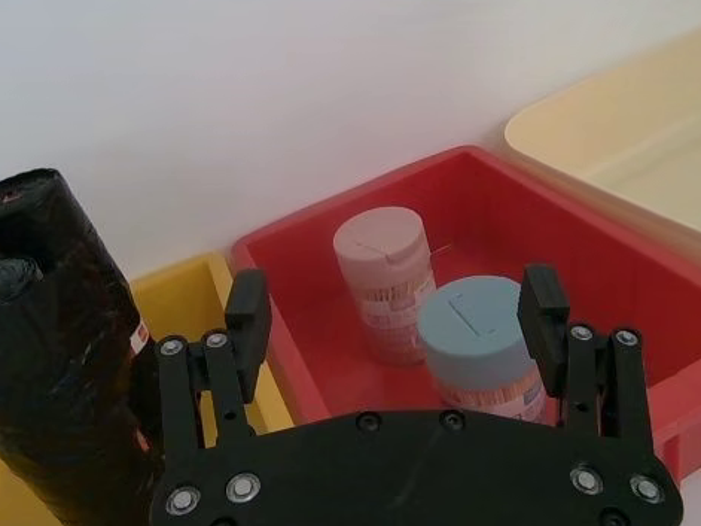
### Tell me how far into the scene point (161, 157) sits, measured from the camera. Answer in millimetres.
334 mm.

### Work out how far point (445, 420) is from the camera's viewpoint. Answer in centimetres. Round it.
12 cm.

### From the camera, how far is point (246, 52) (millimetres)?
335 mm.

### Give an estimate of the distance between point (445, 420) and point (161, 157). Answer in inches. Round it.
11 in.

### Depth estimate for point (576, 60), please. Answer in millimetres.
443 mm.

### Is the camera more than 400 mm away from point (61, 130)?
No.

